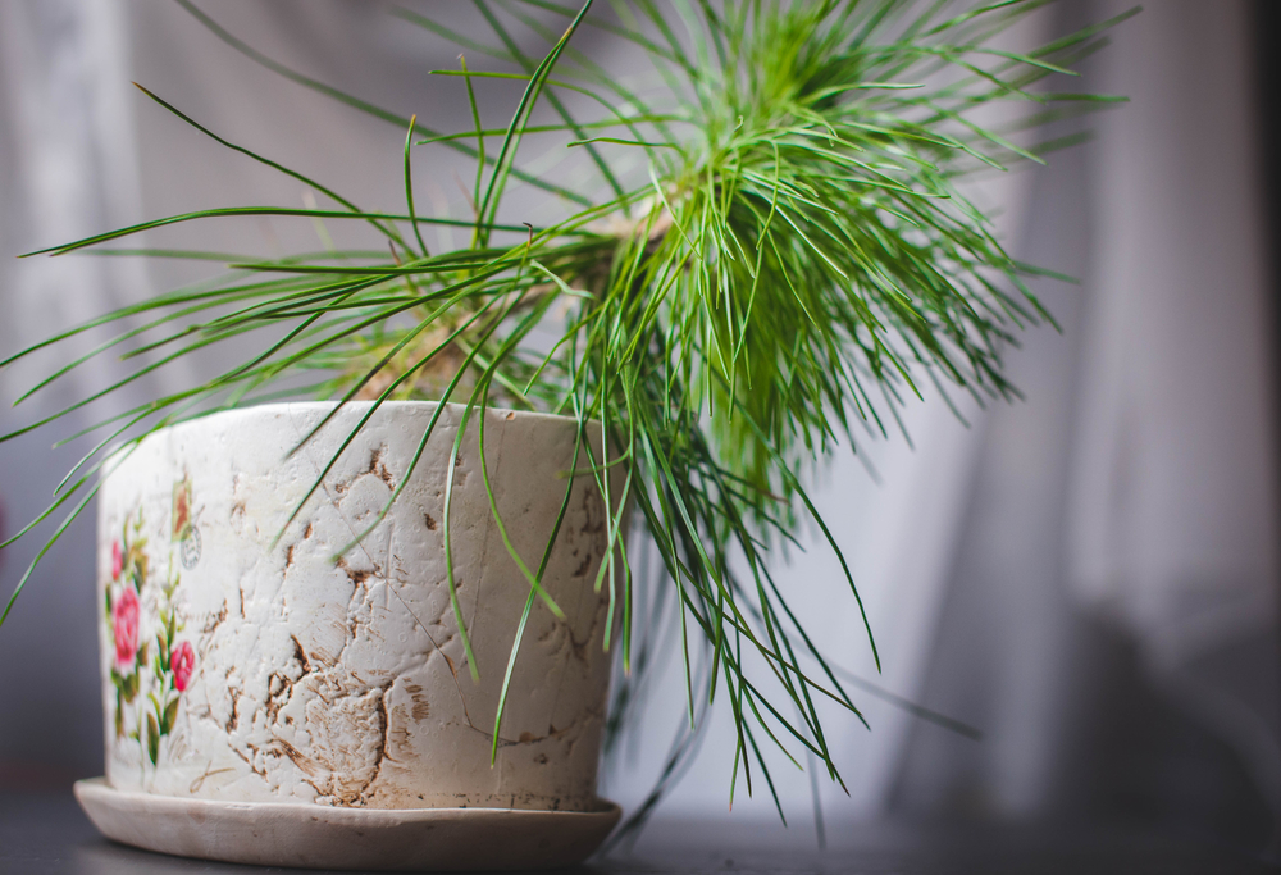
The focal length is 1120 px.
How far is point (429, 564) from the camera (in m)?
0.294
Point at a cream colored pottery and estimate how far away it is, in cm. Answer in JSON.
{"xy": [355, 618], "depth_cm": 29.2}
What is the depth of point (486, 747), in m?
0.295
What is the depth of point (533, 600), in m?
0.298
